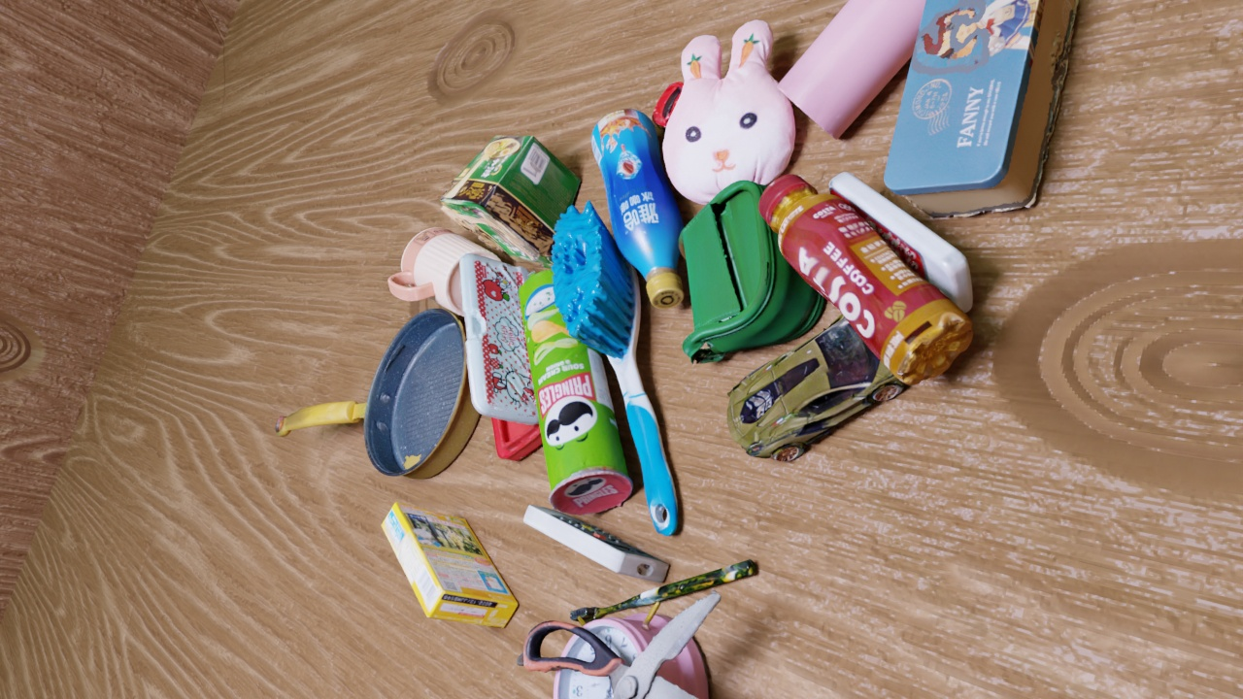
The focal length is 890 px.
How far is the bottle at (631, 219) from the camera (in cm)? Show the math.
Edges: (618, 111), (667, 308)
Physical size across the view: about 18.7 cm
Size in pixels = sqrt((667 - 618)^2 + (308 - 111)^2) = 203 px
Distance = focal length * physical size / size in pixels = 890 * 18.7 / 203 = 82.0 cm
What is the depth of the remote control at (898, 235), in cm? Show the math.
Edges: (833, 177), (972, 292)
Physical size across the view: about 12.5 cm
Size in pixels = sqrt((972 - 833)^2 + (292 - 177)^2) = 180 px
Distance = focal length * physical size / size in pixels = 890 * 12.5 / 180 = 61.8 cm
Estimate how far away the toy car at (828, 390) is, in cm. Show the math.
Edges: (735, 441), (874, 354)
Physical size across the view: about 11.7 cm
Size in pixels = sqrt((874 - 735)^2 + (441 - 354)^2) = 164 px
Distance = focal length * physical size / size in pixels = 890 * 11.7 / 164 = 63.5 cm
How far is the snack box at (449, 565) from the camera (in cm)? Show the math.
Edges: (408, 506), (483, 625)
Physical size across the view: about 13.3 cm
Size in pixels = sqrt((483 - 408)^2 + (625 - 506)^2) = 141 px
Distance = focal length * physical size / size in pixels = 890 * 13.3 / 141 = 84.0 cm
